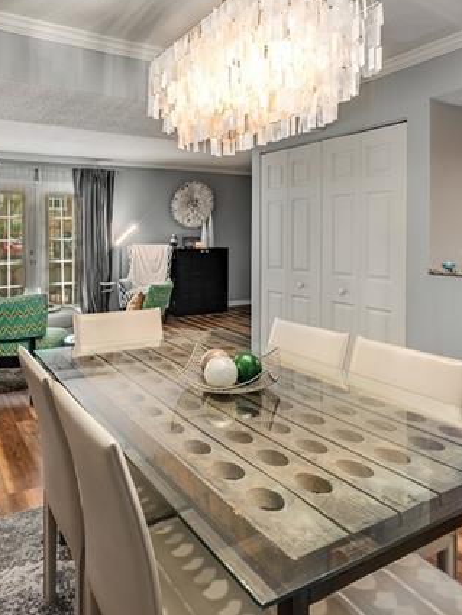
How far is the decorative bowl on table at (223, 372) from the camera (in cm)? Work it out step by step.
Edges: (183, 367), (277, 380)
True size: about 34.6 cm
Size in the image = sqrt((277 - 183)^2 + (380 - 367)^2) = 95 px
Focal length: about 490 px
Depth = focal length * true size / size in the image = 490 * 34.6 / 95 = 178.5 cm
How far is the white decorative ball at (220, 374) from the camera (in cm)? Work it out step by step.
Edges: (202, 372), (237, 372)
True size: about 12.8 cm
Size in the image = 237 - 202 = 35 px
Depth = focal length * true size / size in the image = 490 * 12.8 / 35 = 179.2 cm
